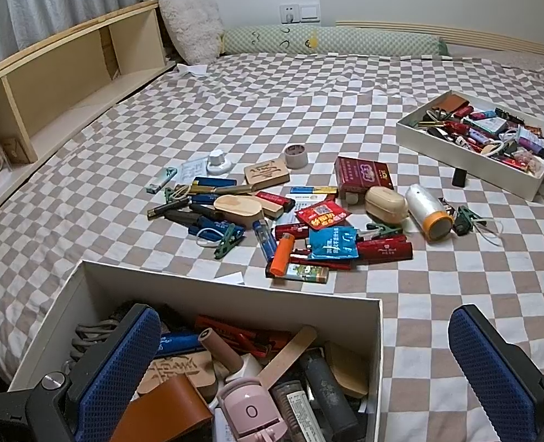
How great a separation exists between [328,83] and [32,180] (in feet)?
2.841

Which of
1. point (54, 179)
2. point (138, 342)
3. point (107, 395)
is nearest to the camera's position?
point (107, 395)

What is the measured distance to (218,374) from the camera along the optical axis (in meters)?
0.285

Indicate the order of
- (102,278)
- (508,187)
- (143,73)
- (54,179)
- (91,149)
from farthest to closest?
(143,73) → (91,149) → (54,179) → (508,187) → (102,278)

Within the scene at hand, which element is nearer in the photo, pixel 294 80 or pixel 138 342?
pixel 138 342

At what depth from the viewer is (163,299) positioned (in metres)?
0.331

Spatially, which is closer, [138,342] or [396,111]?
[138,342]

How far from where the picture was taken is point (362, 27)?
120.9cm

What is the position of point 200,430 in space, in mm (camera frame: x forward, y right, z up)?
(256, -67, -183)

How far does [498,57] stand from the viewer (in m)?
0.995

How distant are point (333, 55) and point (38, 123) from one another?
1081mm

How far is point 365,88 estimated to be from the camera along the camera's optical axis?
89.3cm

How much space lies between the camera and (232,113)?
872 mm

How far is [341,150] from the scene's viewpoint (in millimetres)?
662

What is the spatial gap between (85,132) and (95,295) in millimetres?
701

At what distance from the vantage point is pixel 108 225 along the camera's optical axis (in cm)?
56.1

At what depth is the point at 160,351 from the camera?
296 millimetres

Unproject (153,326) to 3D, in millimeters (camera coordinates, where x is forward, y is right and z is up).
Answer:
(108, -41, -36)

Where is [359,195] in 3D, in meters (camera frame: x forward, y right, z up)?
(0.524, 0.137, 0.039)

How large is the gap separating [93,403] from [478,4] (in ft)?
5.077

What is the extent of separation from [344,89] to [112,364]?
94.0cm

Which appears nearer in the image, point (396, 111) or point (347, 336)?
point (347, 336)

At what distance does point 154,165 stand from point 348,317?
1.917ft
